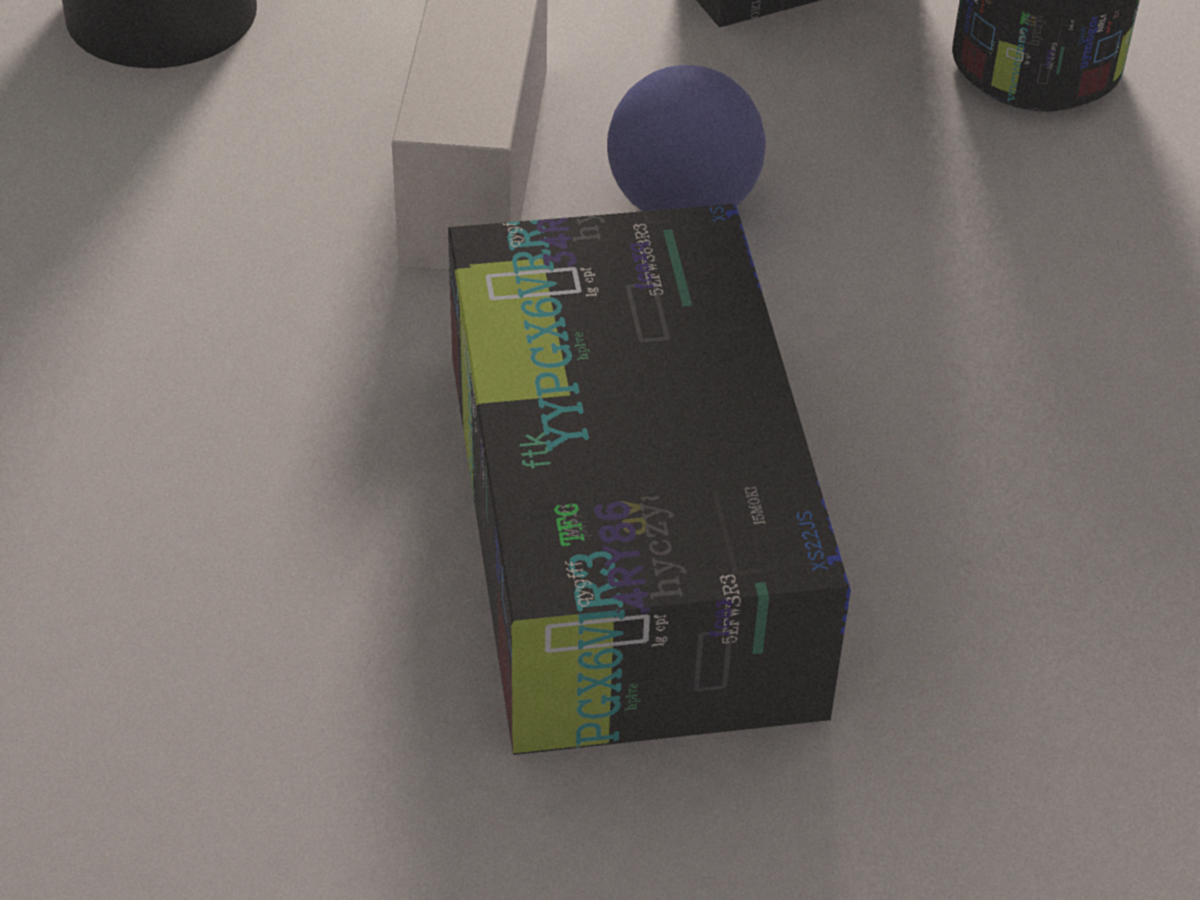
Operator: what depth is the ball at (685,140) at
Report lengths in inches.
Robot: Maybe 31.1 in.
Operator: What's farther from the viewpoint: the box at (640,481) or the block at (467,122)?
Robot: I think the block.
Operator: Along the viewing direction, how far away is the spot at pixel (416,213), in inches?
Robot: I'd say 31.2 in.
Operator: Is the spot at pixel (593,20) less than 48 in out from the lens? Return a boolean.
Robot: true
